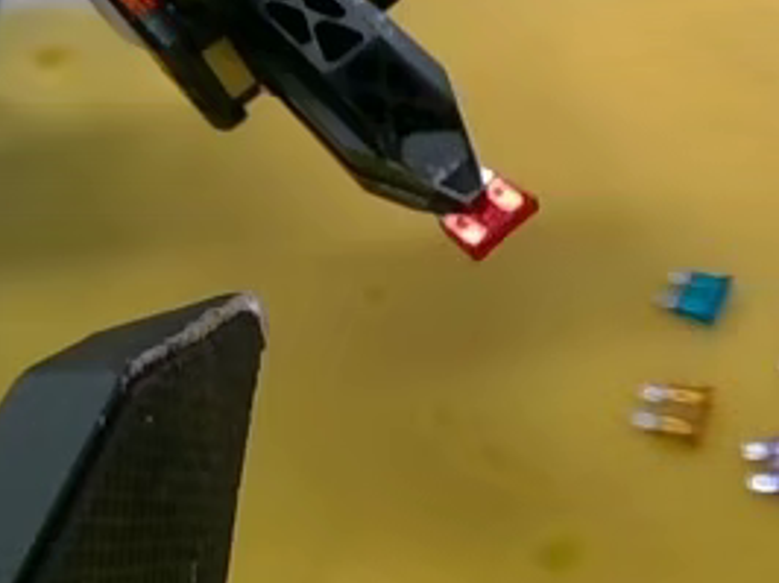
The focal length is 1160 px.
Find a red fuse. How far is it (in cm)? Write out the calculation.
Location: (475, 229)
Opposite edges: (457, 243), (513, 187)
Span in pixels = sqrt((513 - 457)^2 + (243 - 187)^2) = 79 px
Physical span: about 1.8 cm
Depth = focal length * physical span / span in pixels = 1160 * 1.8 / 79 = 26.4 cm
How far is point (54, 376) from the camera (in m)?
0.074
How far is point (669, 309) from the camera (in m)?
0.335
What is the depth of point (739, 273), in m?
0.345
